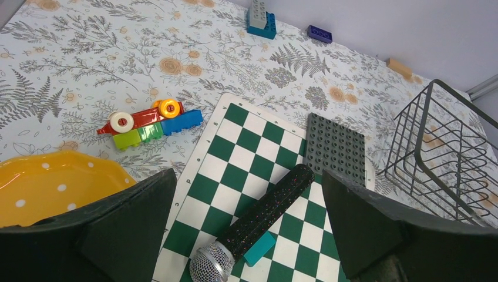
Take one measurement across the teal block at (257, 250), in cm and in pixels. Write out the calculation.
True size ≈ 5.3 cm
Endpoints: (245, 263), (273, 235)
Apparent size = sqrt((273 - 245)^2 + (263 - 235)^2) = 40 px
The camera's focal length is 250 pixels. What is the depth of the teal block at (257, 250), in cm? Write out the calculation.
Distance = focal length * true size / apparent size = 250 * 5.3 / 40 = 33.1 cm
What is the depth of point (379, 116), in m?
0.585
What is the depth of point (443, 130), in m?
0.650
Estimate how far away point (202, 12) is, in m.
0.539
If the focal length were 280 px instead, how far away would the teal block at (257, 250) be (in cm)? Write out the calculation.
Distance = focal length * true size / apparent size = 280 * 5.3 / 40 = 37.1 cm
